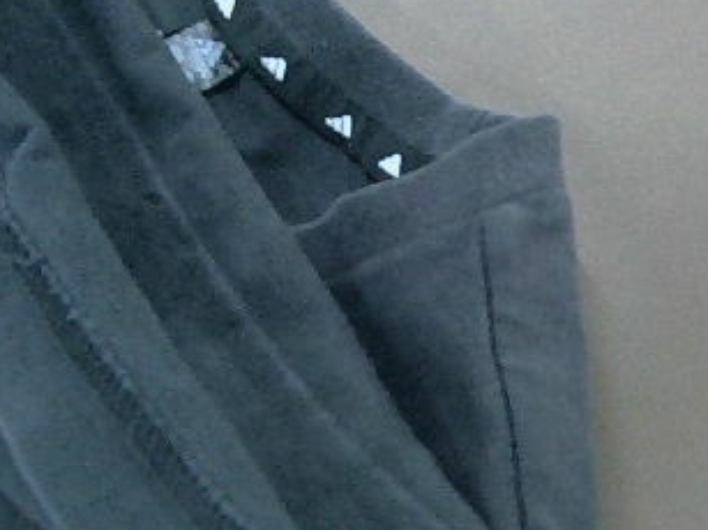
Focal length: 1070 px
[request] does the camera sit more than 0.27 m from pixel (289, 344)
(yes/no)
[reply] No.
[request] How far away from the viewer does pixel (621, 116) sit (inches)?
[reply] About 9.0 in.
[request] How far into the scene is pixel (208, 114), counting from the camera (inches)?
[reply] About 8.8 in.
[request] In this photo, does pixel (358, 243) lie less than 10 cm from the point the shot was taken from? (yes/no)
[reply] No.
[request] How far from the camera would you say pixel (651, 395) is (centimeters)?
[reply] About 22.4 cm.
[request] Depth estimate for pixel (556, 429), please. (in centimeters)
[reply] About 21.1 cm.
